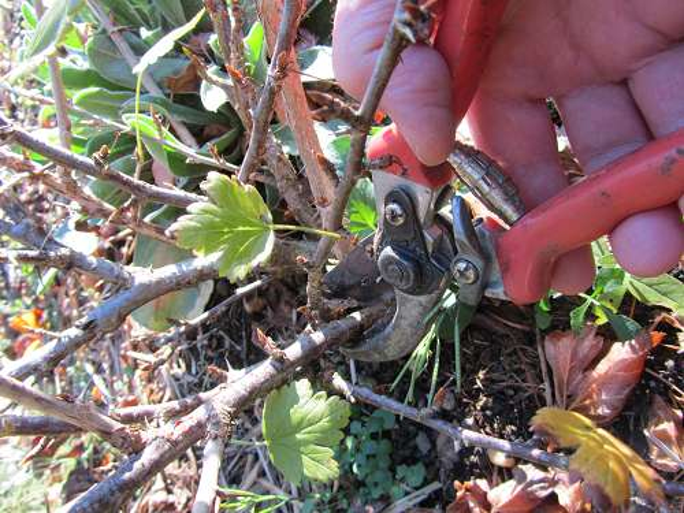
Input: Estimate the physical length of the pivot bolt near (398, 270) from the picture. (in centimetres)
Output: Measured along its longest side, the pivot bolt near (398, 270) is about 1.4 cm.
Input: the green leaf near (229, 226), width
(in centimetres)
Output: Measured across, the green leaf near (229, 226) comes to 2.5 cm.
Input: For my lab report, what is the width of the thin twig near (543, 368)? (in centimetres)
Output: The estimated width of the thin twig near (543, 368) is 0.2 cm.
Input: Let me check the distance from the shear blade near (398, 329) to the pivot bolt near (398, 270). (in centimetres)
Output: As the crow flies, the shear blade near (398, 329) to the pivot bolt near (398, 270) is 2.4 cm.
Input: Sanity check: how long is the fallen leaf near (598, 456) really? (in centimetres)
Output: The actual length of the fallen leaf near (598, 456) is close to 3.8 cm.
